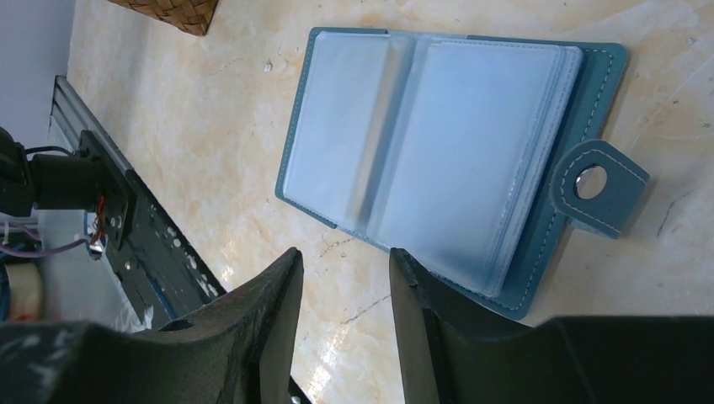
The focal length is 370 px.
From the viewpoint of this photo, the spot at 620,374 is 31 mm away.
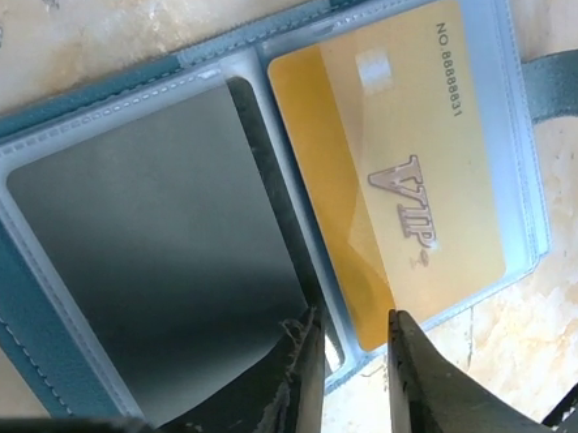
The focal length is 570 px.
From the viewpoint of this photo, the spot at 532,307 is 214 mm away.
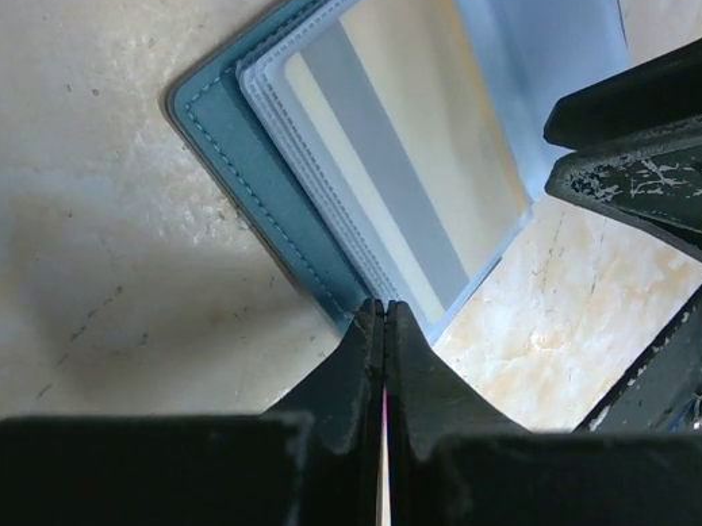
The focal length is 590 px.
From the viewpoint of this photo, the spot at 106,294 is 118 mm away.
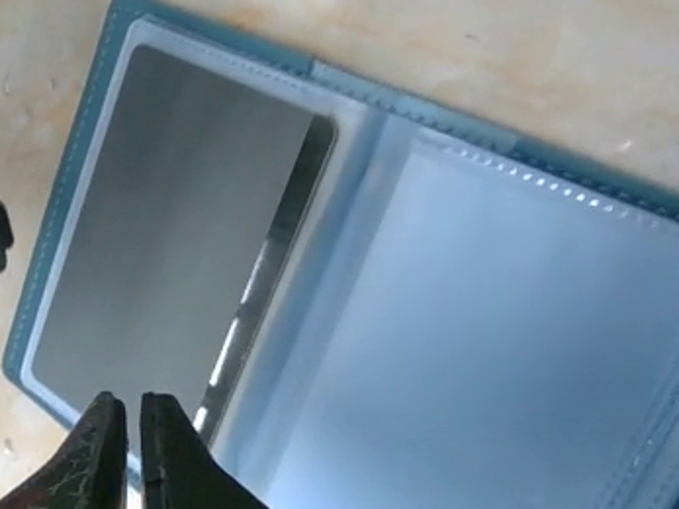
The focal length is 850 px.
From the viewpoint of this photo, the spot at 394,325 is 160 mm away.
